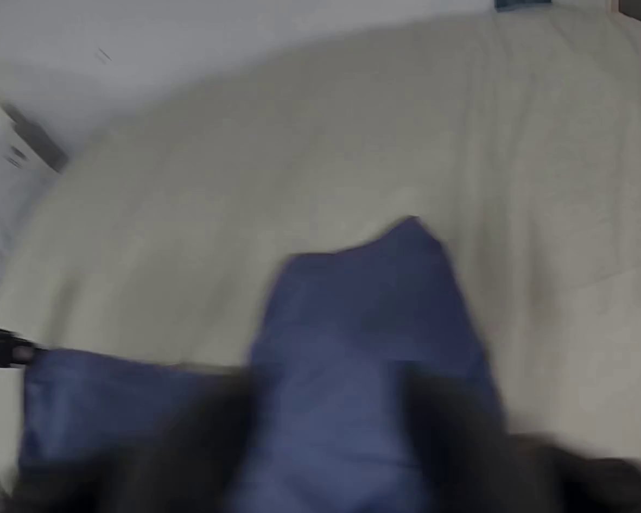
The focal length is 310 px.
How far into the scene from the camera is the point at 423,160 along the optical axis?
11.86 inches

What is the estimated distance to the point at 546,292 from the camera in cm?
19.4

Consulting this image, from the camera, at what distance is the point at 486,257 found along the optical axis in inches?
8.90

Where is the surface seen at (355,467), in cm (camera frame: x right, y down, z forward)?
(2.1, 13.6, 16.8)

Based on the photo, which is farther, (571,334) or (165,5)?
(165,5)

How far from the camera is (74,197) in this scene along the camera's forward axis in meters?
0.62

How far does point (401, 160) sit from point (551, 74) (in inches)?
11.38

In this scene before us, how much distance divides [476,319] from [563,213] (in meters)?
0.13

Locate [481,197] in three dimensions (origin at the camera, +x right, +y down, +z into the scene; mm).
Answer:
(148, -52, 254)

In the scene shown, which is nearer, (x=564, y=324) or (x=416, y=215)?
(x=564, y=324)

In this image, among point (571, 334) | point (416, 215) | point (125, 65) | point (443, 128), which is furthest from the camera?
point (125, 65)

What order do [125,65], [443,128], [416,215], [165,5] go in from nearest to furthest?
[416,215], [443,128], [165,5], [125,65]

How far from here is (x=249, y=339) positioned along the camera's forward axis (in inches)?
10.31

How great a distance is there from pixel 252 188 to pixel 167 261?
0.14 metres

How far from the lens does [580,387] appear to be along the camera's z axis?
0.506 feet

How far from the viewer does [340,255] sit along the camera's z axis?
0.27 meters

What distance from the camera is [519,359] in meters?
0.18

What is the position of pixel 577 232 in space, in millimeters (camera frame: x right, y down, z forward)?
(219, -17, 203)

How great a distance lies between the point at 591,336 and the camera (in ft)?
0.54

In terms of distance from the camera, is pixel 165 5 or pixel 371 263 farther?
pixel 165 5

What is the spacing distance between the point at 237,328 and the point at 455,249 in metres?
0.20

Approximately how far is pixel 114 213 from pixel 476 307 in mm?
571

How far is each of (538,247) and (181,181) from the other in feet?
1.56
